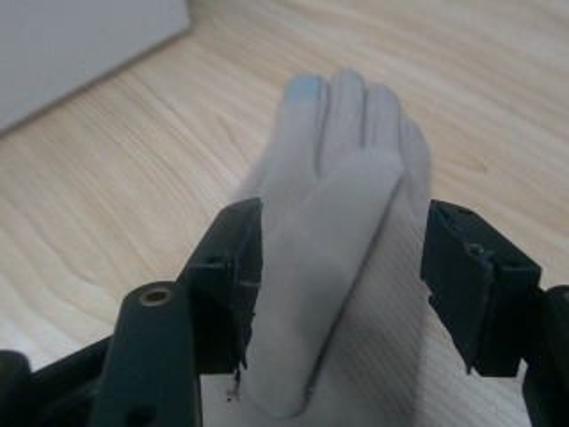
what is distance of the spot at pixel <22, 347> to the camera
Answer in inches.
5.7 inches
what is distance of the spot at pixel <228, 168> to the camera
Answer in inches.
7.4 inches
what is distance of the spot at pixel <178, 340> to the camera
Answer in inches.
2.3 inches
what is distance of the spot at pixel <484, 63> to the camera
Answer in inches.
8.9 inches
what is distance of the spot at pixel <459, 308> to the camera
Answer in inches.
3.2 inches
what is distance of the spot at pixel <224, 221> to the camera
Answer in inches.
3.6 inches
